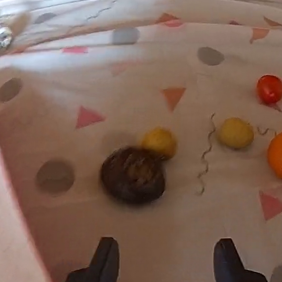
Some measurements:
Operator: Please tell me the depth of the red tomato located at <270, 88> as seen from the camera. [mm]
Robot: 282 millimeters
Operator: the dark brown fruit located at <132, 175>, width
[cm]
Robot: 4.4 centimeters
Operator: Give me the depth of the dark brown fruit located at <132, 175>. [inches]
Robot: 7.8 inches
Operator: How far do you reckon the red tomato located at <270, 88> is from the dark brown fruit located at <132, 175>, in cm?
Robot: 17.5 centimeters
